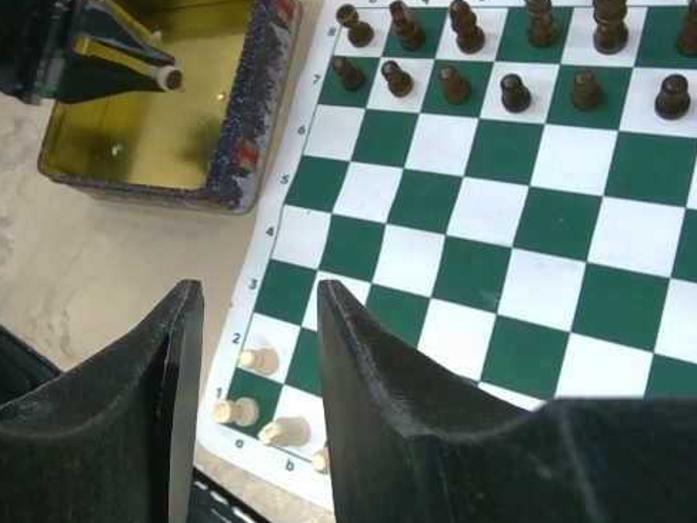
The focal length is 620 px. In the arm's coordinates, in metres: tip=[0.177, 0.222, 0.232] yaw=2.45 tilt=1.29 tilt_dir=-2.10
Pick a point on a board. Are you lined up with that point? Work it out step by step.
Board: pixel (604, 253)
Where the gripper would land if lowered vertically: (473, 379)
Offset right in the picture: about 0.073 m
Offset up in the picture: about 0.058 m
Picture right, in the arm's axes = (cos(yaw), sin(yaw)) = (cos(2.45), sin(2.45)) = (-0.770, 0.638)
Picture up, in the arm's axes = (-sin(yaw), cos(yaw)) = (-0.638, -0.770)
Move = offset right * picture right + offset up * picture up = 0.073 * (-0.770, 0.638) + 0.058 * (-0.638, -0.770) = (-0.093, 0.002) m
New position = tip + move = (0.177, 0.222) + (-0.093, 0.002) = (0.084, 0.224) m
Length of the move = sqrt((-0.093)^2 + 0.002^2) = 0.093 m
Lined up (within 0.02 m)? 0.093 >= 0.02, so no
